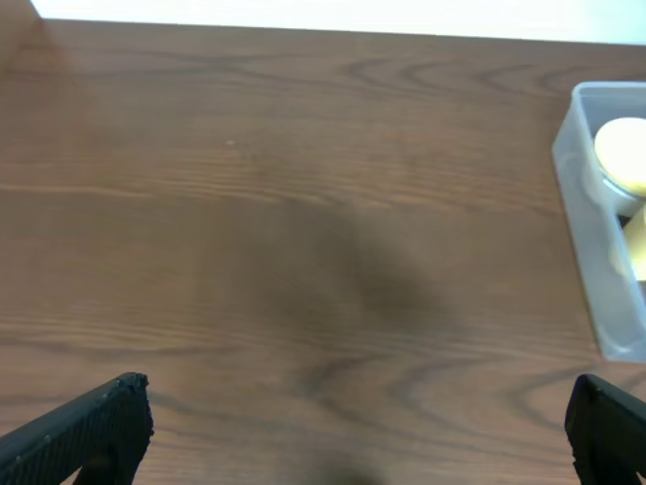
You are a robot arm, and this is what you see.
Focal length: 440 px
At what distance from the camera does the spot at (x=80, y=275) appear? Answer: Around 495 millimetres.
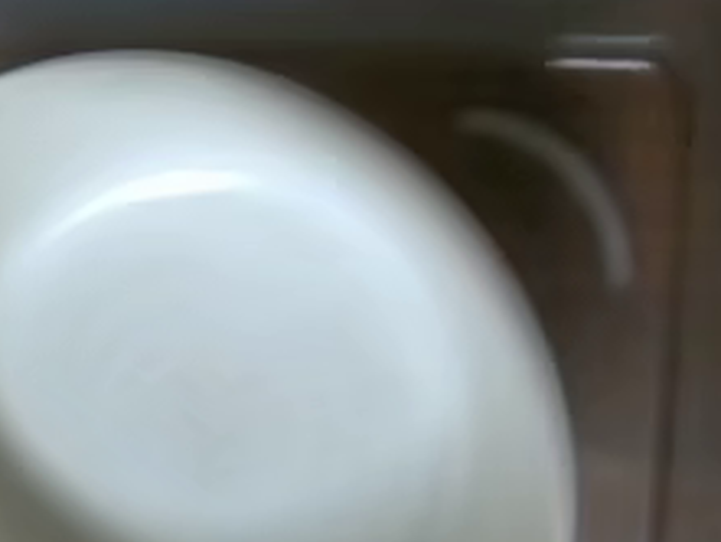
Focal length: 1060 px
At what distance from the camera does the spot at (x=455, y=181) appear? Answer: Around 182 millimetres.
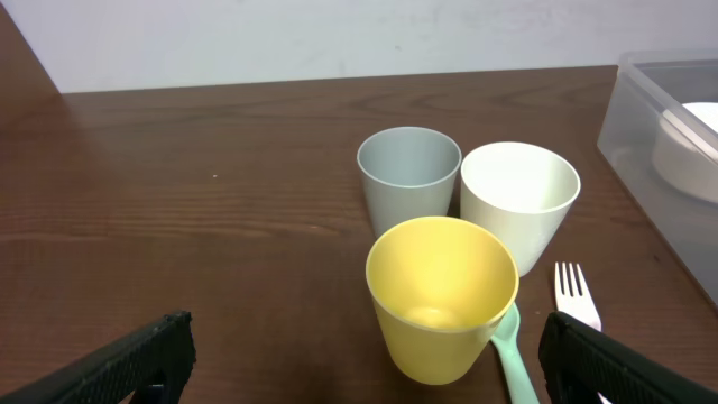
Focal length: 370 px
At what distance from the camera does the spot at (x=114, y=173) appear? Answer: Around 420 millimetres.
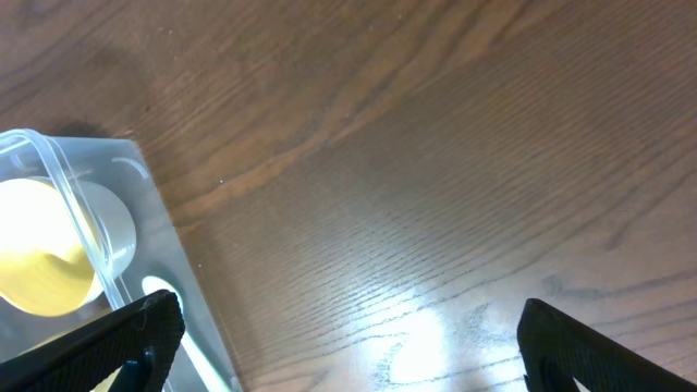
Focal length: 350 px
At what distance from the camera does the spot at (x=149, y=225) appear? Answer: Around 333 millimetres.
